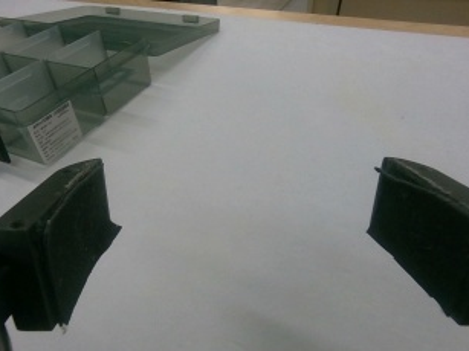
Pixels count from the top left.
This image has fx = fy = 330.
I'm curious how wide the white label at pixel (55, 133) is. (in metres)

0.032

